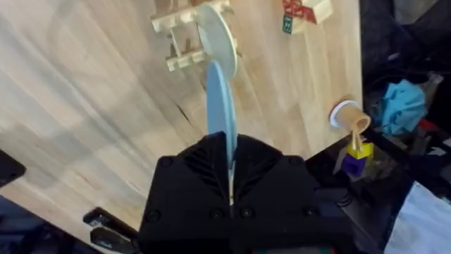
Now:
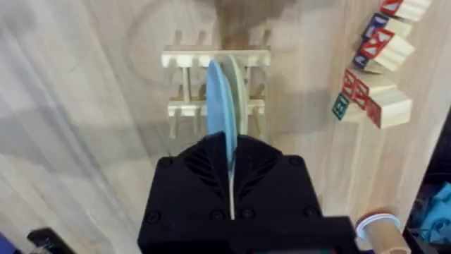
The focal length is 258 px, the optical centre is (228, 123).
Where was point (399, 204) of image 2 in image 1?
[352, 91]
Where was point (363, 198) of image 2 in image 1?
[326, 94]
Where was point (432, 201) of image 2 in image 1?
[383, 101]
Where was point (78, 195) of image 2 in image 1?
[115, 167]
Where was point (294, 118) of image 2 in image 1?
[259, 45]
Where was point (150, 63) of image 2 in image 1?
[143, 34]
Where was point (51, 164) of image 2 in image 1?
[87, 146]
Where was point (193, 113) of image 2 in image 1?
[187, 63]
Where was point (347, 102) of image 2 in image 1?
[290, 19]
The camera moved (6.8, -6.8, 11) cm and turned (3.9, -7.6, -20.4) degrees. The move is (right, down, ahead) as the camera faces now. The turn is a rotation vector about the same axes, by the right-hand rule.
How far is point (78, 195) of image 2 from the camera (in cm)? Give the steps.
Match in image 1: (115, 167)
Lens distortion: small
Without the rotation = (115, 167) rotated by (-3.9, 7.6, 20.4) degrees = (142, 147)
Parallax in x = 142 − 78 = 64 px
Pixels from centre = 142 − 228 = -86 px
Depth = (focal length × move right − pixels from centre × move ahead) ÷ parallax = (258 × 6.8 − (-86) × 11) ÷ 64 = (1754.4 − (-946)) ÷ 64 = 2700.4 ÷ 64 = 42.2 cm
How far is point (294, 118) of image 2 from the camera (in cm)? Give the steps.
Match in image 1: (259, 45)
Lens distortion: small
Without the rotation = (259, 45) rotated by (-3.9, 7.6, 20.4) degrees = (316, 83)
Parallax in y = 83 − 118 = -35 px
Pixels from centre = 83 − 123 = -40 px
Depth = (focal length × move down − pixels from centre × move ahead) ÷ parallax = (258 × (-6.8) − (-40) × 11) ÷ (-35) = (-1754.4 − (-440)) ÷ (-35) = -1314.4 ÷ (-35) = 37.6 cm
